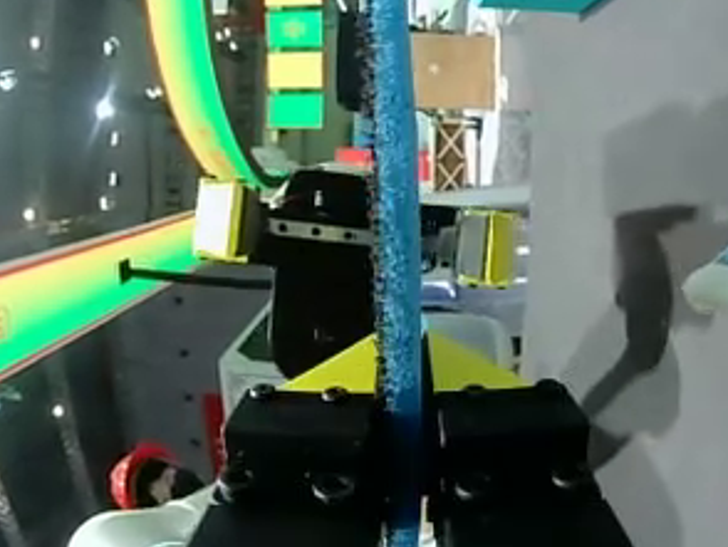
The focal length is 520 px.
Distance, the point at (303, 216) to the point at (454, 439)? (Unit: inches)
Straight line: 7 in.
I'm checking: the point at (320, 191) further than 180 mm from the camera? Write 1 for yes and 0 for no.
1
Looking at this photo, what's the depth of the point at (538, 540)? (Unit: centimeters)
7 cm from the camera.
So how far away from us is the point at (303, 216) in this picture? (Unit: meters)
0.25 m or so.
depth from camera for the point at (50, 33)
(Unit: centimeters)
The point at (50, 33) sits about 504 cm away.
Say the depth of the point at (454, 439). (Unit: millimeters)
About 83 mm from the camera.
